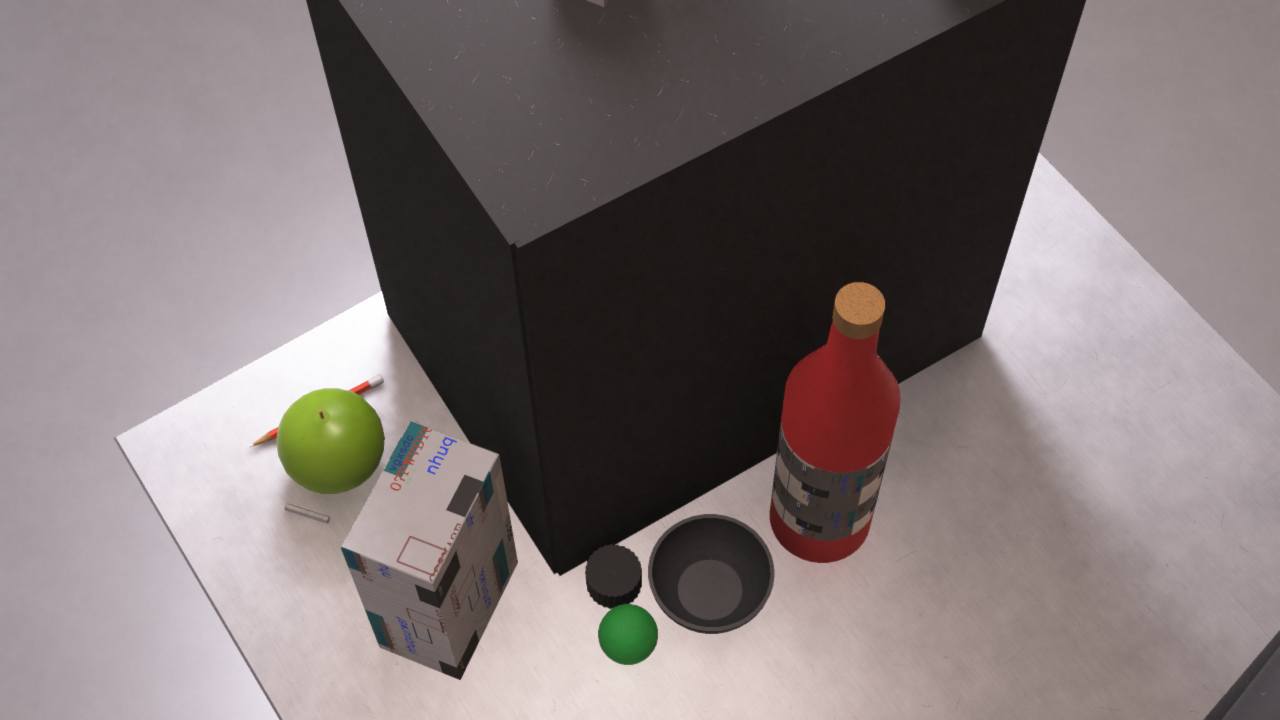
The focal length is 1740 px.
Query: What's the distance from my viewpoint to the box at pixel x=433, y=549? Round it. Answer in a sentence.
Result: The camera is 1.1 m from the box at pixel x=433, y=549.
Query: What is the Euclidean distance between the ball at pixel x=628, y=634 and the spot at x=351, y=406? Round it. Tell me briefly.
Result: Roughly 0.3 m in a straight line.
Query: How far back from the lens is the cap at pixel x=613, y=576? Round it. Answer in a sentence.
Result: I'd estimate 1.3 m.
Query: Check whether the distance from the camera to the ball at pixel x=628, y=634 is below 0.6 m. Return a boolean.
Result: false
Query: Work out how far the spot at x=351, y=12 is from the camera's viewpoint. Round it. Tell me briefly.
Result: Maybe 1.0 m.
